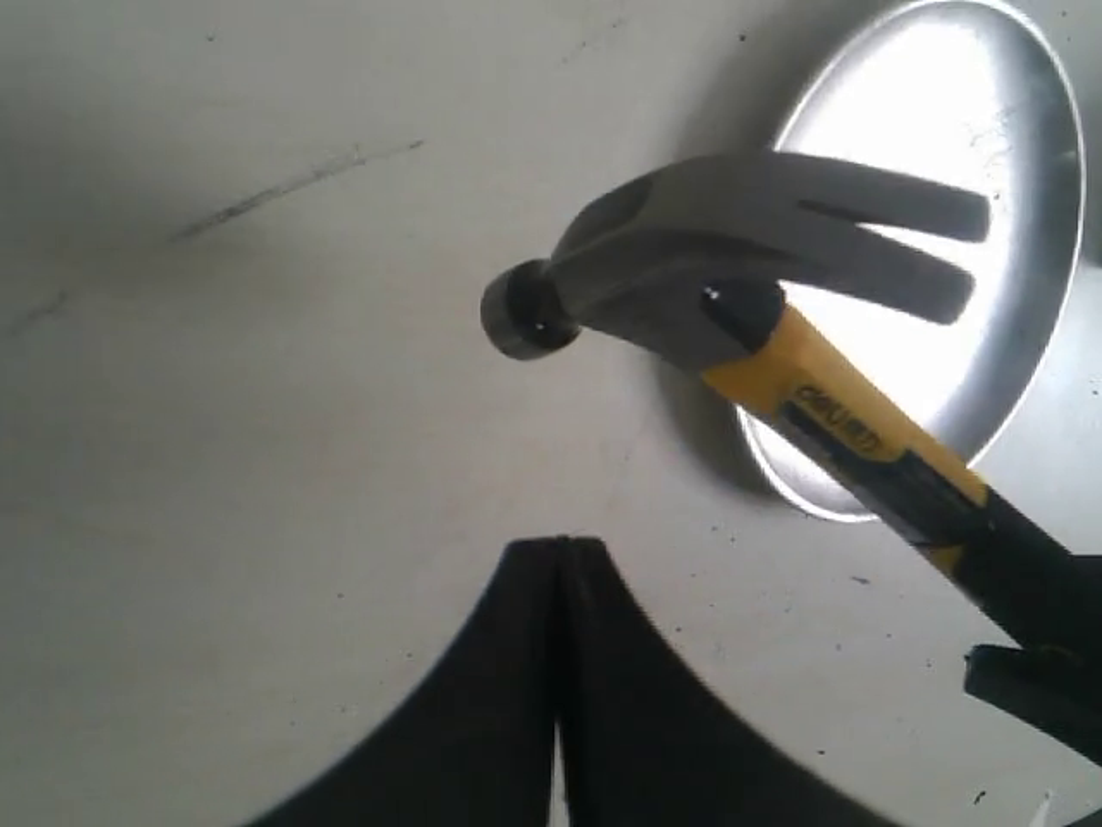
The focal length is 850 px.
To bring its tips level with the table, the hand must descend 4.9 inches.
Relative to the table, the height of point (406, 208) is 0.0 inches.
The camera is 8.4 inches above the table.
